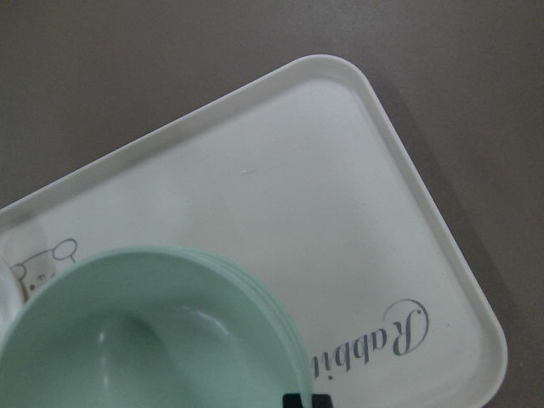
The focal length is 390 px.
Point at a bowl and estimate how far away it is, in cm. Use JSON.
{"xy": [163, 327], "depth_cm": 22.3}
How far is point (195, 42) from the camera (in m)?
0.28
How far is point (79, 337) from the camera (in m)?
0.20
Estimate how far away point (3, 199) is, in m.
0.28
